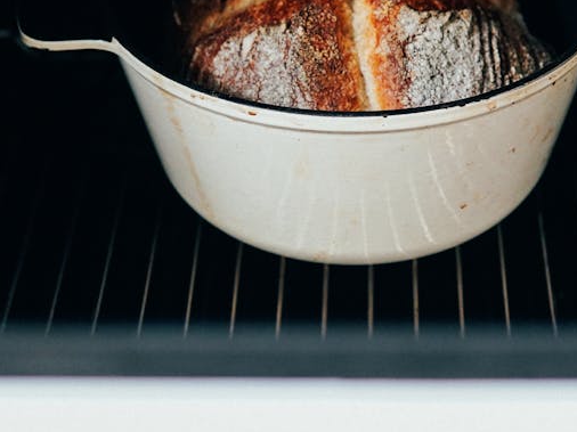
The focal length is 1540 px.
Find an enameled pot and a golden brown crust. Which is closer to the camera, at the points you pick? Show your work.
Enameled pot: at (366, 151), depth ≈ 76.5 cm
Golden brown crust: at (357, 22), depth ≈ 85.6 cm
Depths: 76.5 < 85.6
Closer: enameled pot
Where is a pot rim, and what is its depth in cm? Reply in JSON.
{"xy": [360, 117], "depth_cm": 74.6}
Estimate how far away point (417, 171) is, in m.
0.787
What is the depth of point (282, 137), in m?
0.765
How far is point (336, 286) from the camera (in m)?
0.883
